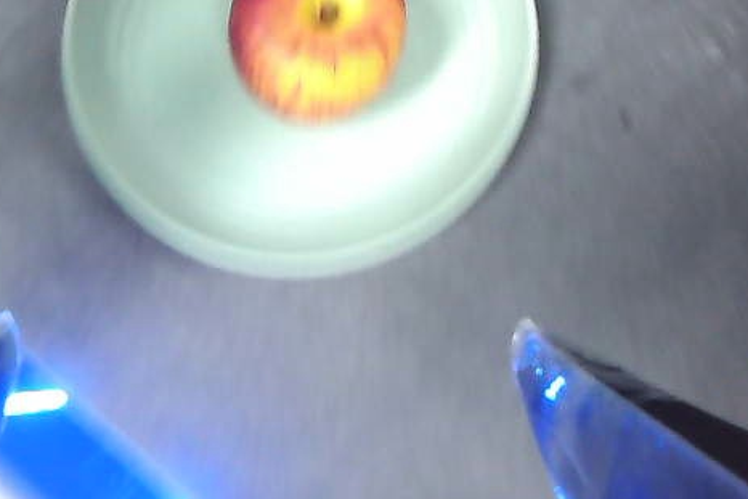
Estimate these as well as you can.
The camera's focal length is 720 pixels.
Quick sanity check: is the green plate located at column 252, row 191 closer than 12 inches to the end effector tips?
yes

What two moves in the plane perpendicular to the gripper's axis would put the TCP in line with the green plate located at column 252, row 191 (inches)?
It's 0.3 inches to the left and 1.6 inches down in the gripper's frame.

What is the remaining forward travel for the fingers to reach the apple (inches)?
About 6.0 inches, forward only.

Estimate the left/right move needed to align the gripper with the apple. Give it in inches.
Close to 0.7 inches to the right.

